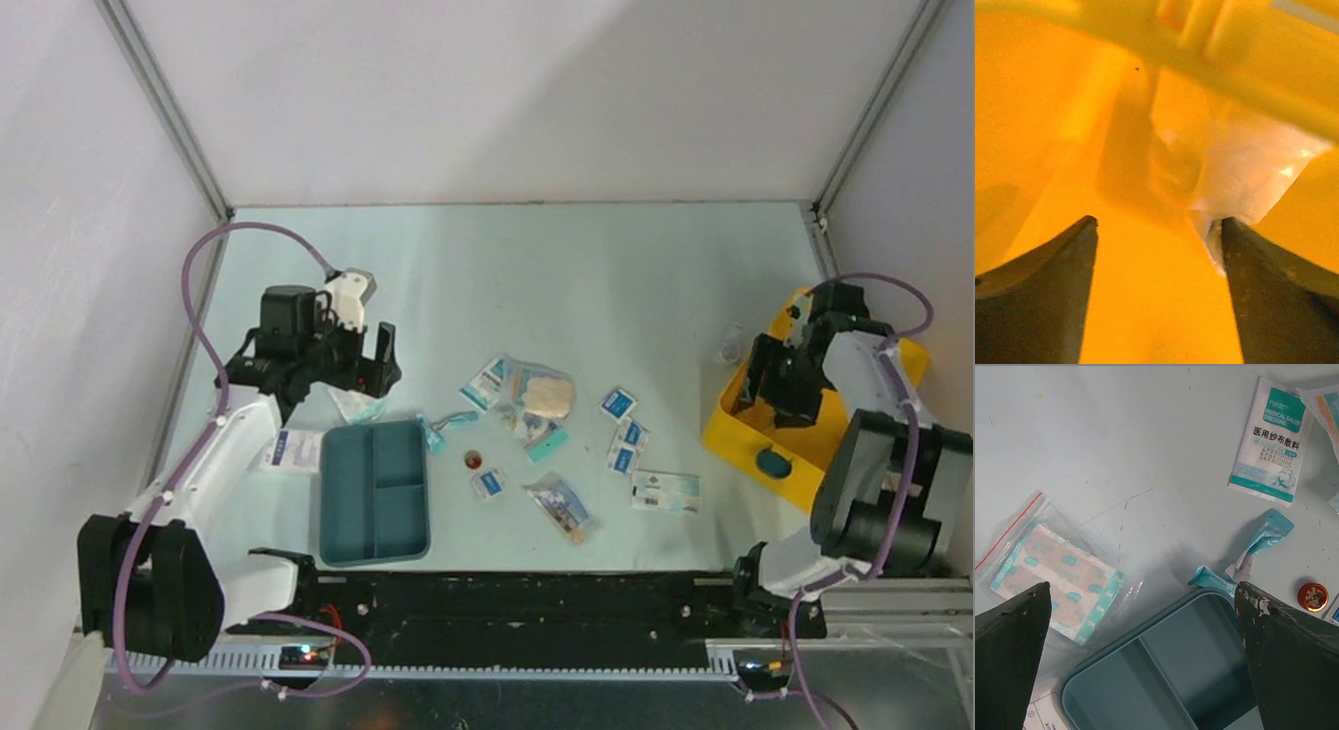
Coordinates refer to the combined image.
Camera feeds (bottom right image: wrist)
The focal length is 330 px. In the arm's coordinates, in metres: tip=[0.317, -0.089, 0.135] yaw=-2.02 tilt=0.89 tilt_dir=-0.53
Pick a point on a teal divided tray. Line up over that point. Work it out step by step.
Teal divided tray: pixel (1177, 669)
Where the gripper would land: (1128, 573)
Error right in the image ≈ 0.041 m
Error up in the image ≈ -0.083 m
Image right, in the arm's axes = (cos(yaw), sin(yaw)) = (cos(-2.02), sin(-2.02)) = (-0.434, -0.901)
Image up, in the arm's axes = (-sin(yaw), cos(yaw)) = (0.901, -0.434)
Move = error right × image right + error up × image up = 0.041 × (-0.434, -0.901) + (-0.083) × (0.901, -0.434) = (-0.093, -0.001) m
New position = tip + move = (0.317, -0.089) + (-0.093, -0.001) = (0.224, -0.090) m
Length of the move = √((-0.093)² + (-0.001)²) = 0.093 m
Lined up to begin with (within 0.02 m)? 0.093 ≥ 0.02, so no
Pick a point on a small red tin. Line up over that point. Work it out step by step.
Small red tin: pixel (1312, 593)
Where the gripper would land: (1128, 573)
Error right in the image ≈ 0.162 m
Error up in the image ≈ -0.021 m
Image right, in the arm's axes = (cos(yaw), sin(yaw)) = (cos(-2.02), sin(-2.02)) = (-0.434, -0.901)
Image up, in the arm's axes = (-sin(yaw), cos(yaw)) = (0.901, -0.434)
Move = error right × image right + error up × image up = 0.162 × (-0.434, -0.901) + (-0.021) × (0.901, -0.434) = (-0.089, -0.137) m
New position = tip + move = (0.317, -0.089) + (-0.089, -0.137) = (0.228, -0.226) m
Length of the move = √((-0.089)² + (-0.137)²) = 0.163 m
Lined up to begin with (within 0.02 m)? 0.163 ≥ 0.02, so no
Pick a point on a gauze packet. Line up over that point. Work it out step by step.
Gauze packet: pixel (1270, 442)
Where the gripper would land: (1128, 573)
Error right in the image ≈ 0.125 m
Error up in the image ≈ 0.114 m
Image right, in the arm's axes = (cos(yaw), sin(yaw)) = (cos(-2.02), sin(-2.02)) = (-0.434, -0.901)
Image up, in the arm's axes = (-sin(yaw), cos(yaw)) = (0.901, -0.434)
Move = error right × image right + error up × image up = 0.125 × (-0.434, -0.901) + 0.114 × (0.901, -0.434) = (0.048, -0.162) m
New position = tip + move = (0.317, -0.089) + (0.048, -0.162) = (0.365, -0.251) m
Length of the move = √(0.048² + (-0.162)²) = 0.169 m
Lined up to begin with (within 0.02 m)? 0.169 ≥ 0.02, so no
